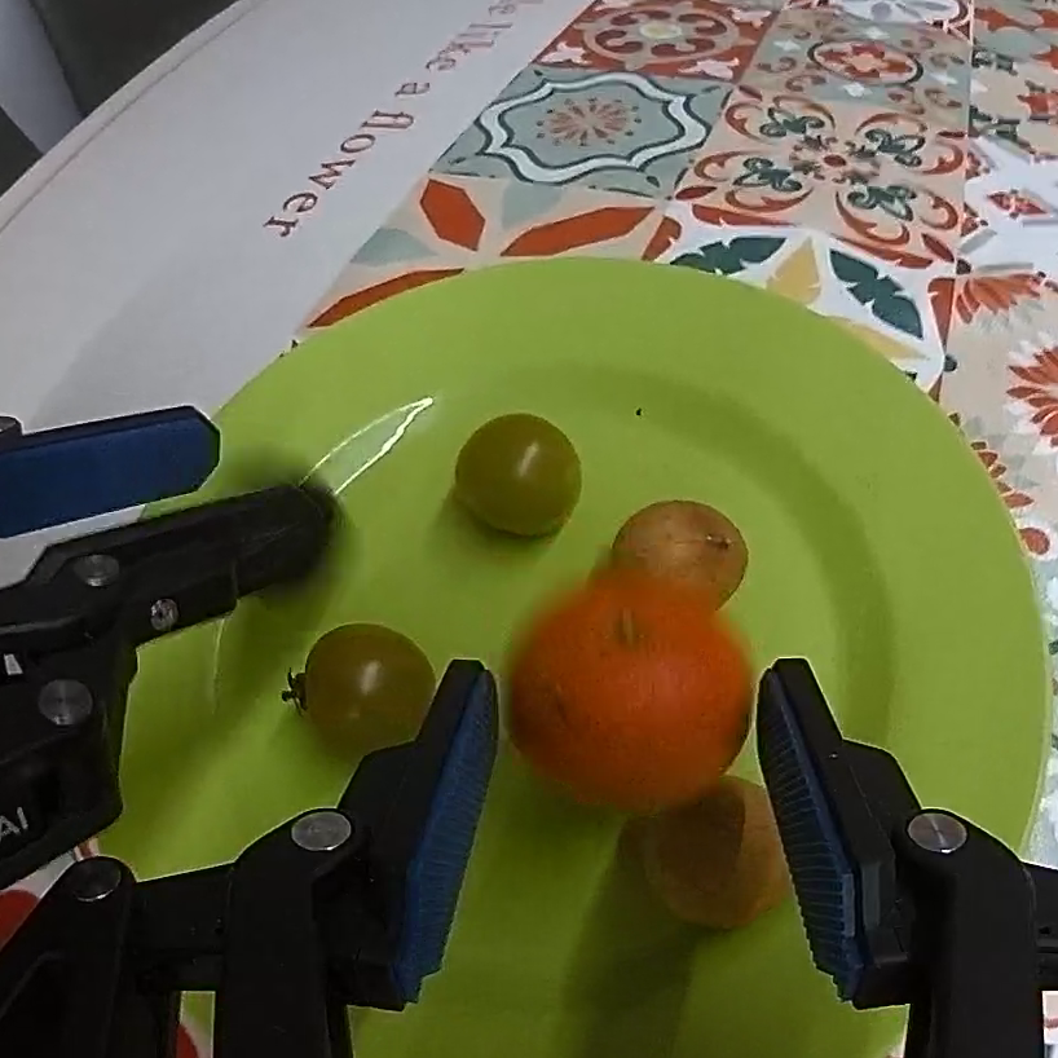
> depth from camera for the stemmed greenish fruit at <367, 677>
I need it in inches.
The stemmed greenish fruit at <367, 677> sits about 5.9 in away.
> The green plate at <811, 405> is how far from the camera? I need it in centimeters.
Somewhere near 19.1 cm.
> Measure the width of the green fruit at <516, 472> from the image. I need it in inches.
I'd say 1.1 in.
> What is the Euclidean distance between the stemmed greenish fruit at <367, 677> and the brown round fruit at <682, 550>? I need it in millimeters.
It comes to 68 mm.
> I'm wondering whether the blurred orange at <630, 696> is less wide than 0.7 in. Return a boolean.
False
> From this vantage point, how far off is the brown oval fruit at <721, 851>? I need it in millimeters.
Roughly 127 mm.
